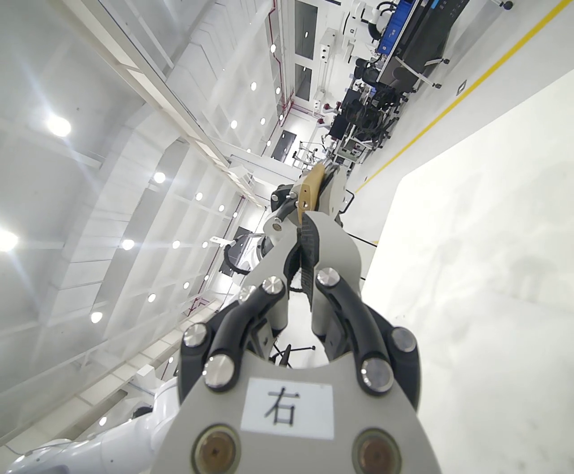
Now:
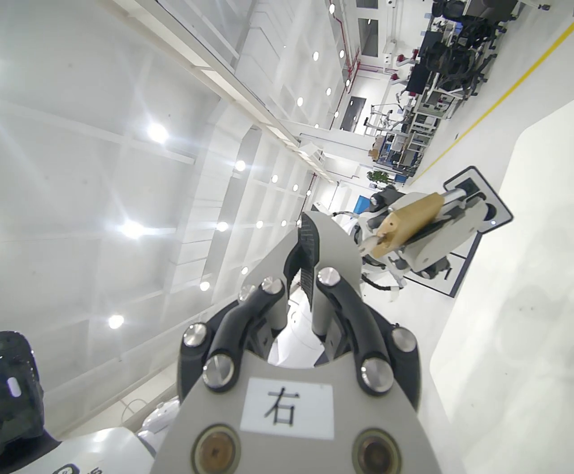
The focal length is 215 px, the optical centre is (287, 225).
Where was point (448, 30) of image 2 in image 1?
[365, 92]
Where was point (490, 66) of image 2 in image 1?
[393, 126]
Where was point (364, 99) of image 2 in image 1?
[294, 135]
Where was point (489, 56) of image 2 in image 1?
[393, 118]
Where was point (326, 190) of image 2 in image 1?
[253, 214]
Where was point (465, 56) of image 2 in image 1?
[376, 115]
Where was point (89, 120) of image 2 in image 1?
out of view
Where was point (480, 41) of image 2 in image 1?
[388, 105]
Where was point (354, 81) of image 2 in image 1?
[287, 117]
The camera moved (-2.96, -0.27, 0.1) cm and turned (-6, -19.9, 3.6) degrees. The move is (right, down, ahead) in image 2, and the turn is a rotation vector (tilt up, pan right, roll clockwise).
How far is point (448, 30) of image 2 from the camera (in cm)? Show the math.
In image 1: (365, 92)
Lens distortion: too large to triangulate
Depth by eye: about 331.5 cm
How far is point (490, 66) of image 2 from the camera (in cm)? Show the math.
In image 1: (393, 126)
Lens distortion: too large to triangulate
Depth by eye: about 288.4 cm
